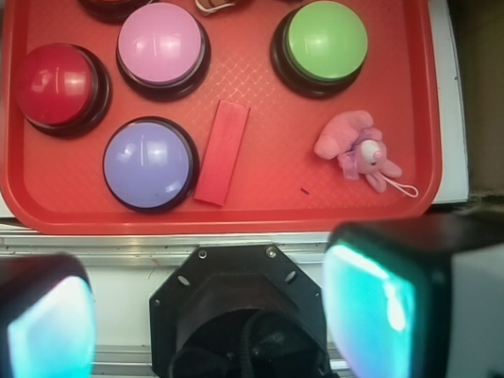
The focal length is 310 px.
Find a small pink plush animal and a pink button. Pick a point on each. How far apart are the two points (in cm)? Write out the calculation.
Small pink plush animal: pixel (349, 138), depth ≈ 26.2 cm
Pink button: pixel (160, 36), depth ≈ 25.9 cm
Difference in the image plane ≈ 18.1 cm
Depth difference = 26.2 - 25.9 = 0.3 cm
Straight-line distance = sqrt(difference in the image plane^2 + depth difference^2) = sqrt(18.1^2 + 0.3^2) = 18.1 cm
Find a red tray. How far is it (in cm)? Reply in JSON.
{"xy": [286, 189], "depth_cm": 29.1}
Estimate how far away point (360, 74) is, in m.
0.295
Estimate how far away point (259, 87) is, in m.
0.293
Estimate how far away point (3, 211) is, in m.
0.296
